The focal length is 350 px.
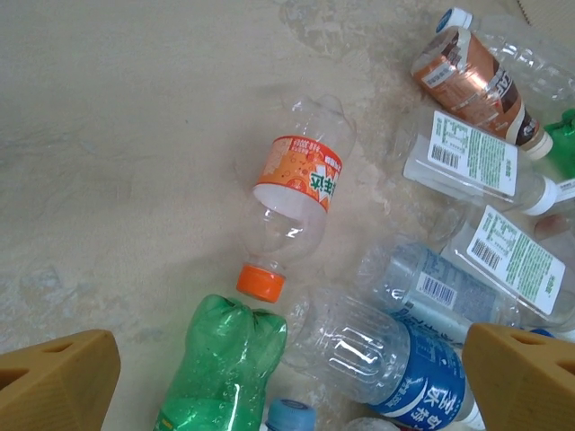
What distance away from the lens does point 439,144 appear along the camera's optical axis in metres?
0.304

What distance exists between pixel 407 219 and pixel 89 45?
0.311 meters

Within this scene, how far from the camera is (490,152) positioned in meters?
0.320

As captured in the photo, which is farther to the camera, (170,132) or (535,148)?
(535,148)

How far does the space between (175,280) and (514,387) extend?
0.224 meters

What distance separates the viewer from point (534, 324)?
0.303 m

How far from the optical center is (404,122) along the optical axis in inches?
13.34

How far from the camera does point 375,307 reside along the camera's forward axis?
25.5 centimetres

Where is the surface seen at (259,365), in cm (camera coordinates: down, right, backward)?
(9.0, -1.5, -20.6)

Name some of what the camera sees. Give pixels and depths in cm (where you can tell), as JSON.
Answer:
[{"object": "clear blue-label bottle", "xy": [395, 355]}, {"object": "clear orange-label bottle", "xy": [292, 193]}, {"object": "green bottle", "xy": [220, 377], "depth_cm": 19.9}]

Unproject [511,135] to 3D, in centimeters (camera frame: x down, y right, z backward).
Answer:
(-7.8, 22.9, -34.8)

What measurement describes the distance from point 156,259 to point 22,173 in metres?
0.113

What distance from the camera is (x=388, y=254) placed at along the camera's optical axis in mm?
261

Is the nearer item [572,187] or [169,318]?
[169,318]

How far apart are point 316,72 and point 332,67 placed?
1.9 cm

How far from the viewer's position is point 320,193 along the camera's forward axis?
0.243m

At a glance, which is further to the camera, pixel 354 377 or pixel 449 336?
pixel 449 336

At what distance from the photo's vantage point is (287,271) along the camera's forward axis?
0.926 feet
